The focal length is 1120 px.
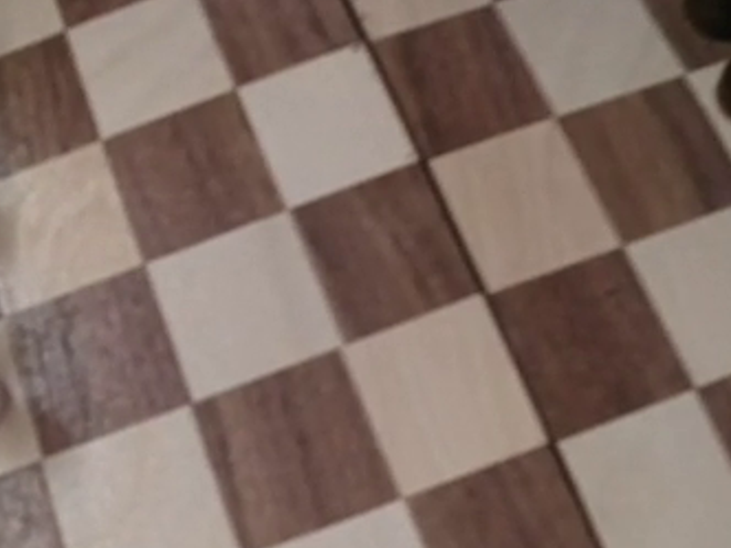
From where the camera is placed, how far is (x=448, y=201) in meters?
0.218

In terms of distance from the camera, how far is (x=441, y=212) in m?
0.217

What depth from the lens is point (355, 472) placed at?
197mm

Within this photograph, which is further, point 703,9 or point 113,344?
point 703,9

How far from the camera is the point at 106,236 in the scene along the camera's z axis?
0.715 feet

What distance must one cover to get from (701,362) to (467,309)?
1.74 inches

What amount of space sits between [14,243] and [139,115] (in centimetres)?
3.7

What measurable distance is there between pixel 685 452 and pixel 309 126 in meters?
0.096

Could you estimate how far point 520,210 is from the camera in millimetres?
216

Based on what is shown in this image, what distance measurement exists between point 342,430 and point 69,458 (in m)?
0.051

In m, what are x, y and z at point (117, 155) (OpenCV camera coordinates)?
(-0.050, -0.024, 0.225)

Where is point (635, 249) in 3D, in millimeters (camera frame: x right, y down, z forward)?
(51, -5, 213)

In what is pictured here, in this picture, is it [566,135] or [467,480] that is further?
[566,135]

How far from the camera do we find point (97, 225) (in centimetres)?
21.9

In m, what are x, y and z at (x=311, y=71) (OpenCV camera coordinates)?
(-0.011, -0.042, 0.231)

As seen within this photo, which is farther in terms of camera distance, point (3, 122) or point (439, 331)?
point (3, 122)

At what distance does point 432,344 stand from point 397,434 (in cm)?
1.8

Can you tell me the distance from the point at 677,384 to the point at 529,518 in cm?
3.7

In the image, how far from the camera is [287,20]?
237 millimetres

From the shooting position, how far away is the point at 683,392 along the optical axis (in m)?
0.201

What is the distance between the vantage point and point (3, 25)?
9.48 inches
